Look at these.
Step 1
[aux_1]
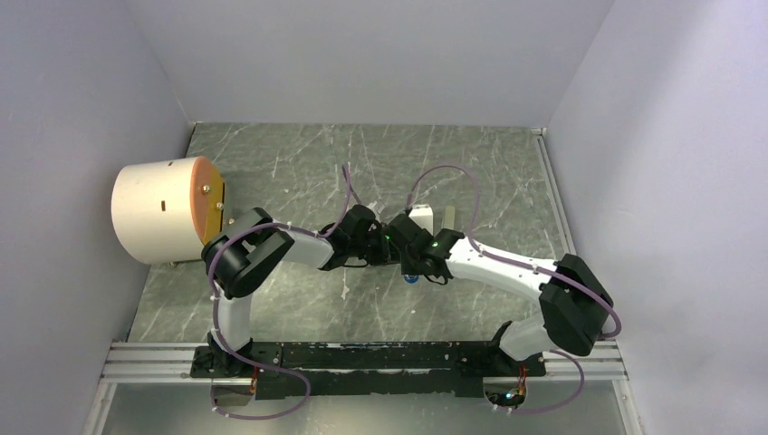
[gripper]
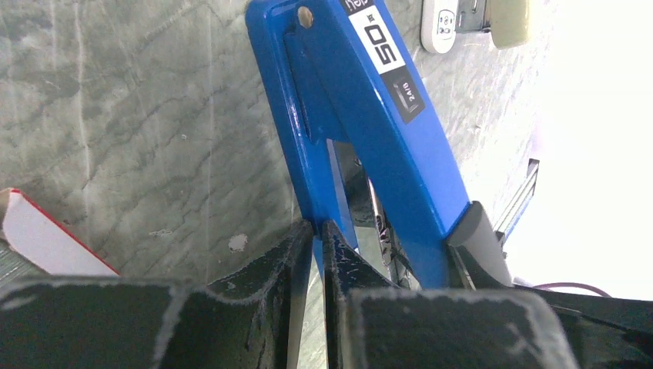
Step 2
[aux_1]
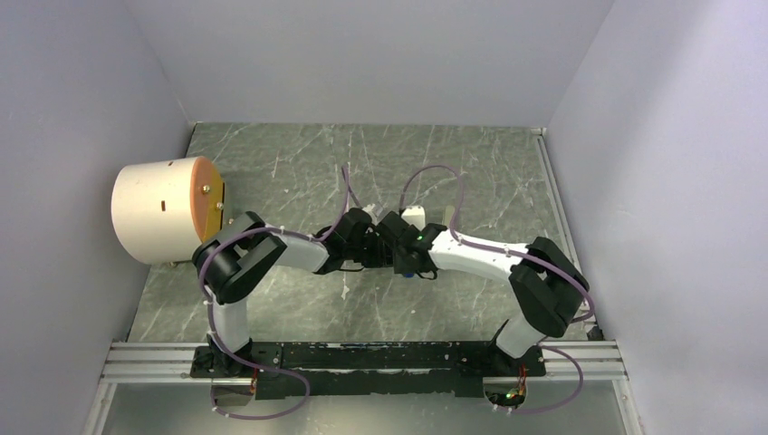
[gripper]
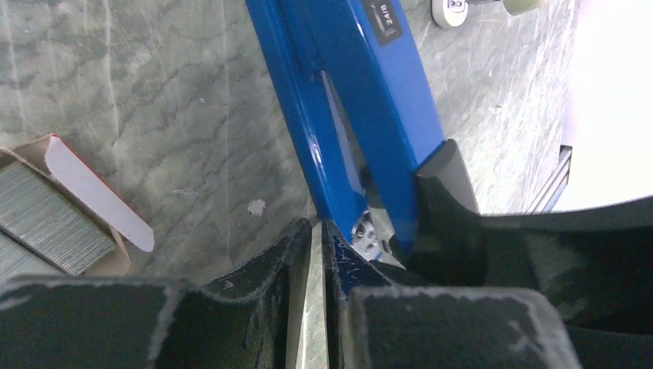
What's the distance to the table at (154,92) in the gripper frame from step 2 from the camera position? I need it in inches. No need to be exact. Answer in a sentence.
From the look of it, the table at (154,92) in the gripper frame from step 2 is 4 inches from the camera.
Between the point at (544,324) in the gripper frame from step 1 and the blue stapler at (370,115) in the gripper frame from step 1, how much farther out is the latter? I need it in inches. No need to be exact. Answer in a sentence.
From the camera, the blue stapler at (370,115) in the gripper frame from step 1 is more distant than the point at (544,324) in the gripper frame from step 1 by 3 inches.
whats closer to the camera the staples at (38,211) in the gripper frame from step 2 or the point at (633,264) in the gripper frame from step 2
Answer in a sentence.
Of the staples at (38,211) in the gripper frame from step 2 and the point at (633,264) in the gripper frame from step 2, the one in front from the camera's view is the staples at (38,211) in the gripper frame from step 2.
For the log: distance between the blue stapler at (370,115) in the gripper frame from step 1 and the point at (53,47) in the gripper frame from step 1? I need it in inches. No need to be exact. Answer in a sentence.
The straight-line distance between the blue stapler at (370,115) in the gripper frame from step 1 and the point at (53,47) in the gripper frame from step 1 is 3 inches.
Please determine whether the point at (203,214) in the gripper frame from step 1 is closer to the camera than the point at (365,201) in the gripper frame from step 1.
Yes
